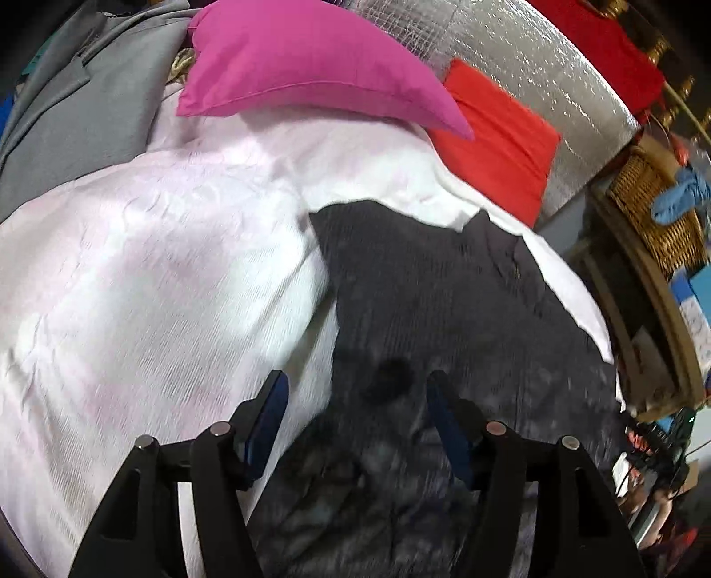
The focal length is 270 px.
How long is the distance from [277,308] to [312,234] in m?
0.08

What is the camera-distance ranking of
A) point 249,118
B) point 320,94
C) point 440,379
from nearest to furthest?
point 440,379
point 320,94
point 249,118

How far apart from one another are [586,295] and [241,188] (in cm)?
83.8

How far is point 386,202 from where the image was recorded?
0.34 m

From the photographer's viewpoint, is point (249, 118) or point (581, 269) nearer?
point (249, 118)

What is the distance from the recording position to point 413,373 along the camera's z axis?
0.14 metres

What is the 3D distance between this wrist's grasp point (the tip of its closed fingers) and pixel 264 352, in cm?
6.0

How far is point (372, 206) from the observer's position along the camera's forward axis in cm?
24.4

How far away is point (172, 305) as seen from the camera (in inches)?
6.08

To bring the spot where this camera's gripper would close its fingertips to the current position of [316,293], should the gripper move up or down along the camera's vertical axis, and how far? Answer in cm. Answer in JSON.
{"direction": "up", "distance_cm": 4.4}

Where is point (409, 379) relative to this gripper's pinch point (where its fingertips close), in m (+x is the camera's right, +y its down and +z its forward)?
(0.030, 0.005, 0.012)

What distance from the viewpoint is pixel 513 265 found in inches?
13.37

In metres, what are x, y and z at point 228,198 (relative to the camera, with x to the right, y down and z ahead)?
(-0.123, -0.103, 0.229)

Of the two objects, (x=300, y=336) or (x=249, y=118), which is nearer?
(x=300, y=336)

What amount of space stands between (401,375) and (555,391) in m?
0.16

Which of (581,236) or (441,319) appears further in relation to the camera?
(581,236)

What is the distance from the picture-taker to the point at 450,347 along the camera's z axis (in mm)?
169

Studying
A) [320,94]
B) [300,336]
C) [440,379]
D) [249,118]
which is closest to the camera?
[440,379]

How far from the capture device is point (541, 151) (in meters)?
0.56

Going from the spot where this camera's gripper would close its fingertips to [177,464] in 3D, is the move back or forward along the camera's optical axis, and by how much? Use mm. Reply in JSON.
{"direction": "back", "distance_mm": 71}

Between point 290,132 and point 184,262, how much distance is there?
0.778ft

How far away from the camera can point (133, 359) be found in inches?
4.93

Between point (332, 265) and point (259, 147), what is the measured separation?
24.1cm

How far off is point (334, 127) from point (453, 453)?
1.223 feet

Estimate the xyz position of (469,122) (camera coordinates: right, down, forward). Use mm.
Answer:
(283, -456, 523)

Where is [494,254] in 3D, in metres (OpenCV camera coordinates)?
(0.186, -0.069, 0.328)

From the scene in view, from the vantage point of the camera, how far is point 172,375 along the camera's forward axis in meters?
0.13
